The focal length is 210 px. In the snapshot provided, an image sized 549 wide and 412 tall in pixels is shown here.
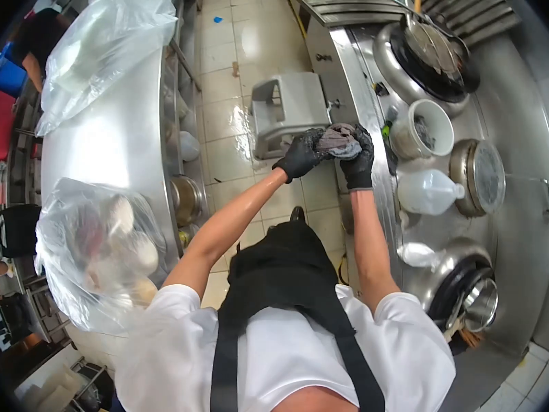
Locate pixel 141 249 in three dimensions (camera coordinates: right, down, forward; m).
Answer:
(-0.328, 0.104, 0.438)

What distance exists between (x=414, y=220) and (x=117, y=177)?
1.111m

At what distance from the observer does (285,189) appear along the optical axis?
1401 millimetres

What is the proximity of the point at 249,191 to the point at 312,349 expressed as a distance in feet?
0.971

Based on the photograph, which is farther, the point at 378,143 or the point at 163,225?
the point at 378,143

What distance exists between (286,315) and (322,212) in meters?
1.189

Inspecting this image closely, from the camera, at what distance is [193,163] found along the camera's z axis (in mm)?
1193

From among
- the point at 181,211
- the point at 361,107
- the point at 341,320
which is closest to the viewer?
the point at 341,320

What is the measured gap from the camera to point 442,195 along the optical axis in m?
0.469

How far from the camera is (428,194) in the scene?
52.1cm

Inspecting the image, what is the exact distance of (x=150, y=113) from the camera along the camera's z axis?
544 mm

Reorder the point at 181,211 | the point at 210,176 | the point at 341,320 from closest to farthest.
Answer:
the point at 341,320 < the point at 181,211 < the point at 210,176

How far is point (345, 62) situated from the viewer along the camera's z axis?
0.633 meters

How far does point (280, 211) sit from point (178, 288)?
1193mm

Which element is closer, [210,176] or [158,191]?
[158,191]

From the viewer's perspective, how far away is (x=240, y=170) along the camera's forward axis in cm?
159.7

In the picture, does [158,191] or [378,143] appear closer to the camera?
[158,191]

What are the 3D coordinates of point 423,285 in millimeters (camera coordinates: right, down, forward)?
(653, 345, 708)

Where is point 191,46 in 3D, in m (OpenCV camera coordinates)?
(-0.685, -1.304, 1.259)

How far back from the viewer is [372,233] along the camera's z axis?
1.438 feet

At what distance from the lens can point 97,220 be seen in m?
0.358

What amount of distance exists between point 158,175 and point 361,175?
0.547 meters

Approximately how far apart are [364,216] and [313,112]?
2.304ft
